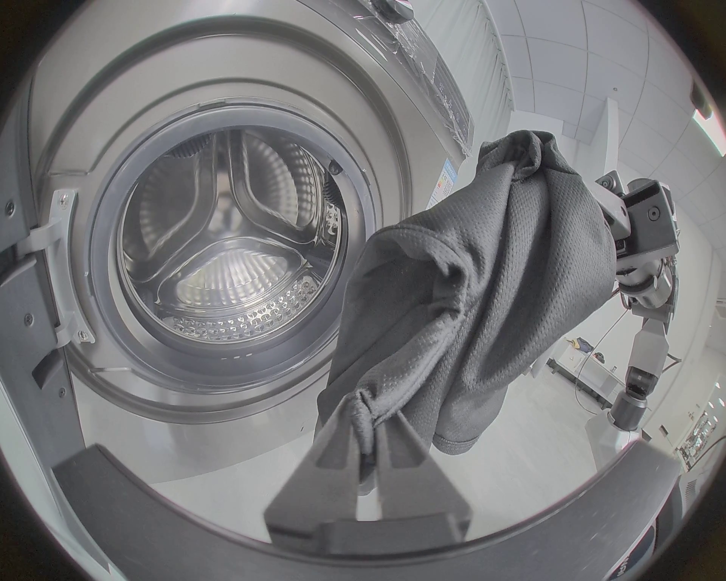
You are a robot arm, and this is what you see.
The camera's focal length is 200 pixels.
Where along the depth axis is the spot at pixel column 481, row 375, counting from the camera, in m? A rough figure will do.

Estimated at 0.08m.

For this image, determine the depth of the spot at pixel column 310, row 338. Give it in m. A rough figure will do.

Around 0.31m.

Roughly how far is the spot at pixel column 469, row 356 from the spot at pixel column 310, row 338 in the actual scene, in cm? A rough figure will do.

27cm or so.

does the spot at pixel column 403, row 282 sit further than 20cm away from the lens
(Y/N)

N.

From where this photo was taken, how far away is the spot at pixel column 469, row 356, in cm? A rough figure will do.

Approximately 8cm.

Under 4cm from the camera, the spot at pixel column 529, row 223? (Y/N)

N.

